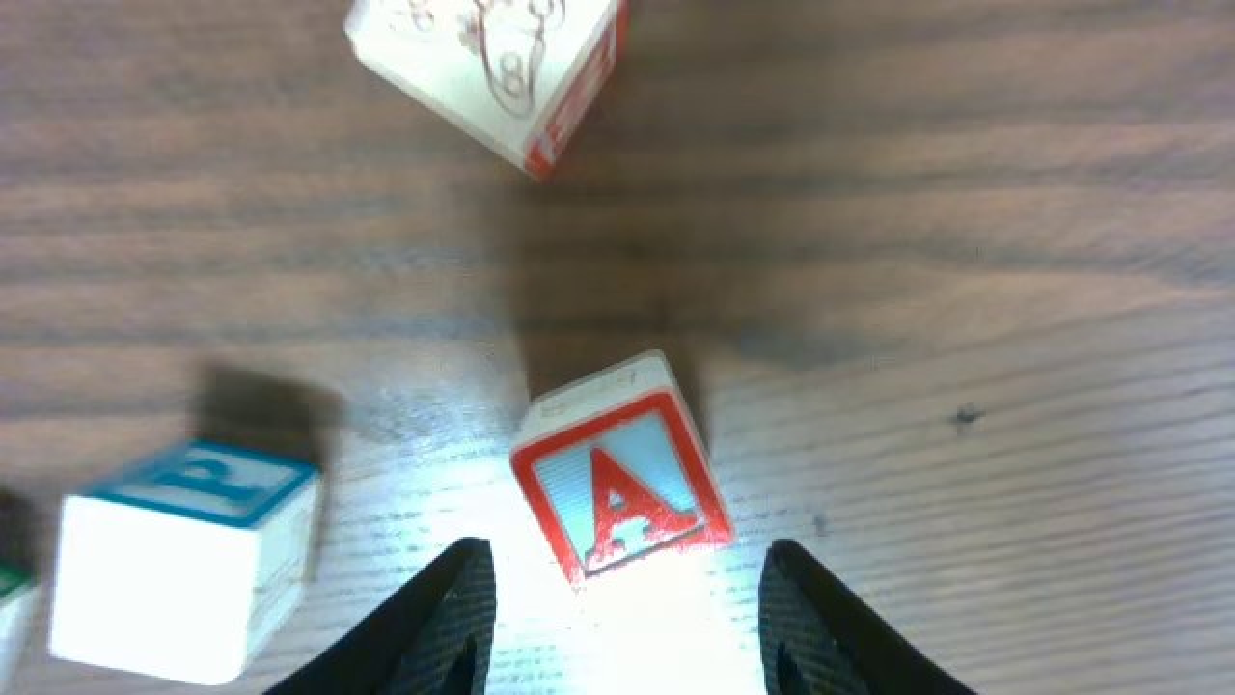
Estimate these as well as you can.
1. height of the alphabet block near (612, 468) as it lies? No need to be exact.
0.03 m
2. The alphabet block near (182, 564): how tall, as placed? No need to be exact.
0.03 m
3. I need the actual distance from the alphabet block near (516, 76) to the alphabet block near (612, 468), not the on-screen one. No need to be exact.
0.06 m
